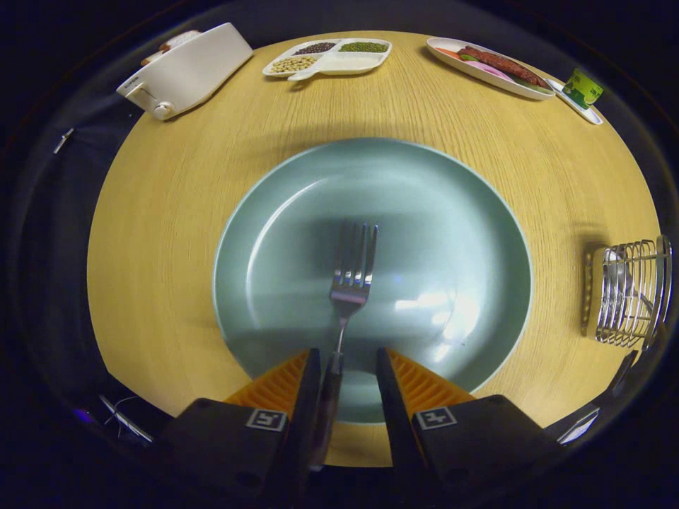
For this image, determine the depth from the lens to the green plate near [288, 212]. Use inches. About 6.2 inches.
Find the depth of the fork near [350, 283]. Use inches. It's roughly 5.6 inches from the lens.
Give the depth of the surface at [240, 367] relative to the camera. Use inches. Roughly 6.3 inches.
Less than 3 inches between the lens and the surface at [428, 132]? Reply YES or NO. NO
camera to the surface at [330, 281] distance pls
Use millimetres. Depth: 150 millimetres.
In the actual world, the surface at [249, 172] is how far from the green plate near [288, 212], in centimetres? Approximately 7.0 centimetres.
